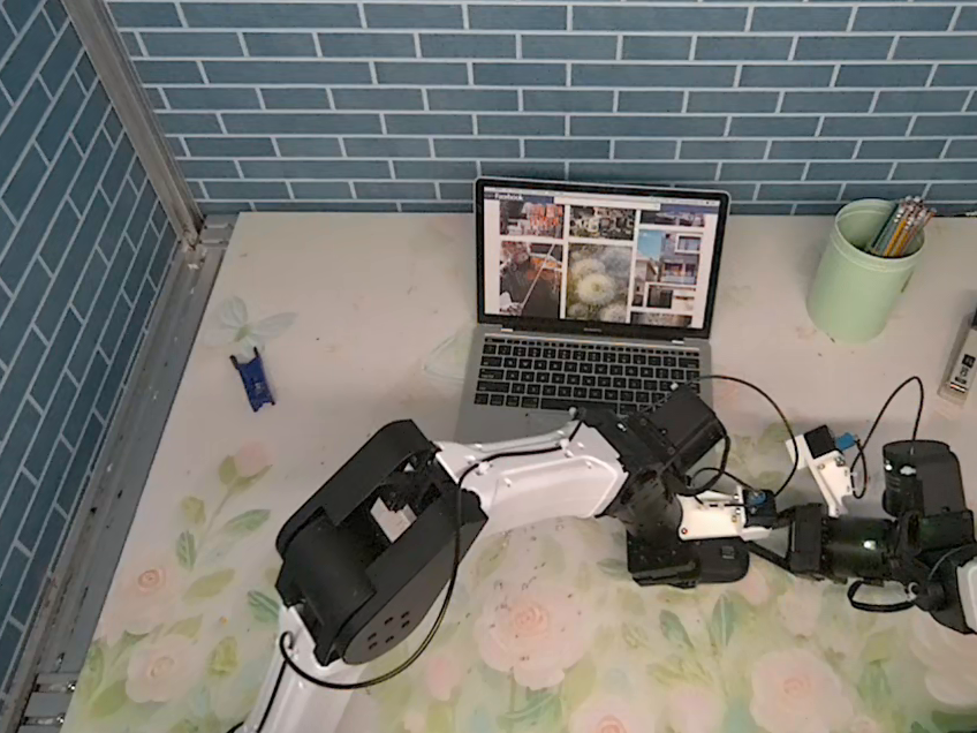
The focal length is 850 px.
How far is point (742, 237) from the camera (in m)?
1.230
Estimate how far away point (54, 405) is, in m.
0.941
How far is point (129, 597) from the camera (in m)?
0.889
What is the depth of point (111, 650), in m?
0.850
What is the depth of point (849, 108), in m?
1.118
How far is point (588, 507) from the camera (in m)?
0.661
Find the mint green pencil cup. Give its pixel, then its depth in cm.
(854, 301), 107.2 cm
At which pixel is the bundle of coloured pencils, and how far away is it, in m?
(901, 232), 1.006 m
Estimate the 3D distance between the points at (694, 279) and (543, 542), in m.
0.360
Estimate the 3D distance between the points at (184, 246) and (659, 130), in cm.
71.9
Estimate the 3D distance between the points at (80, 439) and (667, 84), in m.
0.834
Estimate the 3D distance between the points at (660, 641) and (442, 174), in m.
0.684
